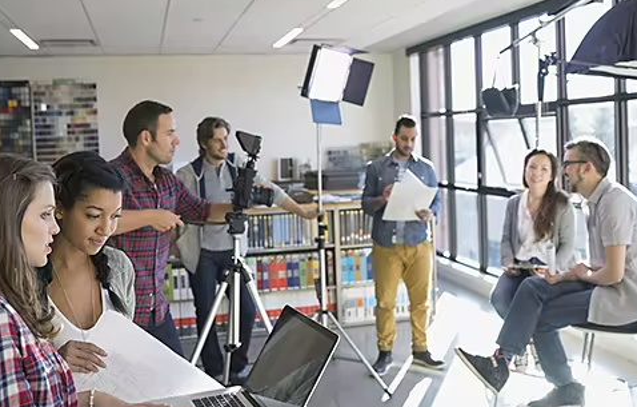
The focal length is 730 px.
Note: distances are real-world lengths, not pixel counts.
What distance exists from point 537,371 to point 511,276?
1.05 m

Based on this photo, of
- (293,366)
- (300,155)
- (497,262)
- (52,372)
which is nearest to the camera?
(52,372)

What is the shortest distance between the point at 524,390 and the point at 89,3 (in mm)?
3776

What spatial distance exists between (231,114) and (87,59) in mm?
1656

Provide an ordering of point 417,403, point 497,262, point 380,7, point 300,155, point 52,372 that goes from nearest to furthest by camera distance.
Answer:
point 52,372 < point 417,403 < point 380,7 < point 497,262 < point 300,155

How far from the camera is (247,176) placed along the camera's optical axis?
3.42 m

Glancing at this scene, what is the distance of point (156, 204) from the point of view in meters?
3.12

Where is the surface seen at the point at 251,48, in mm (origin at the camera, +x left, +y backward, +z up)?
(720, -7968, 1670)

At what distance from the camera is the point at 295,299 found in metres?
5.64

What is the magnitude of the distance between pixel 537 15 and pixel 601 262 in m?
3.05

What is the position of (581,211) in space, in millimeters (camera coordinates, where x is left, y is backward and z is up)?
(-1850, -5015, -57)

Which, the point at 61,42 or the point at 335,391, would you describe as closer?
the point at 335,391

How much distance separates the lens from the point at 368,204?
4538 millimetres

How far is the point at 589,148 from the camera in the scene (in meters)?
3.27

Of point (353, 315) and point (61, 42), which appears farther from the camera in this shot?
point (61, 42)

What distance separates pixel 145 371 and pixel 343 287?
371cm

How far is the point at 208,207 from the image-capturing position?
338 centimetres

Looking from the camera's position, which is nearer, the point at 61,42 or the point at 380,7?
the point at 380,7

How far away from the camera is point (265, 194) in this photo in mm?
3695

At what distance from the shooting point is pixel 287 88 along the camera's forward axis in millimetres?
8621

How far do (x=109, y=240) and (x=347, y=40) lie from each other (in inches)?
192

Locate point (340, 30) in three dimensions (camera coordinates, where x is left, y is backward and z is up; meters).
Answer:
(-0.20, -6.65, 1.58)

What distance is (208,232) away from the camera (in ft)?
14.5
